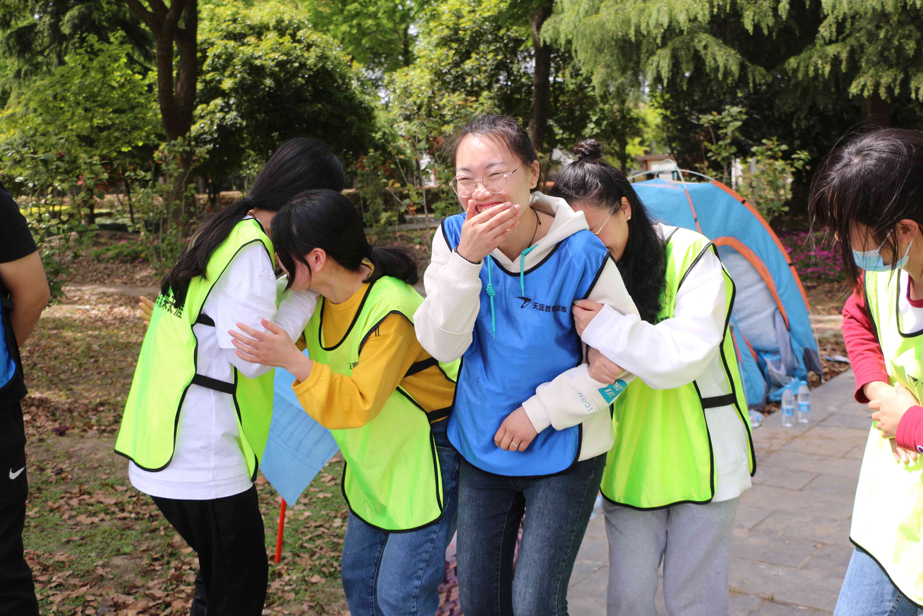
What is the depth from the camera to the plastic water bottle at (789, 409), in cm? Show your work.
Opposite edges: (788, 386), (788, 427)
Real size across the line of sight ≈ 31.3 cm
Size in the image = 427 − 386 = 41 px
Focal length ≈ 770 px
Depth = focal length × real size / size in the image = 770 × 31.3 / 41 = 587.8 cm
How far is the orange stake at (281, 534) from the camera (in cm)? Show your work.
Opposite edges: (283, 498), (276, 563)
Real size across the line of sight ≈ 30.9 cm
Size in the image = √((283 − 276)² + (563 − 498)²) = 65 px
Depth = focal length × real size / size in the image = 770 × 30.9 / 65 = 366.0 cm
